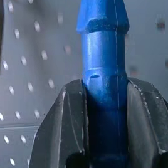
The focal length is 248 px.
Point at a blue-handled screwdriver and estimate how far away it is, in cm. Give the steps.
Location: (103, 71)
Edge pixels: (83, 71), (125, 71)
Span in pixels = 125 - 83 = 42 px
True span ≈ 1.6 cm
Distance = focal length * true span / span in pixels = 248 * 1.6 / 42 = 9.4 cm
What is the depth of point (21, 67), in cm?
22.8
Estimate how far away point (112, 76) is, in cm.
9.0
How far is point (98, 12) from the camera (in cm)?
9.6
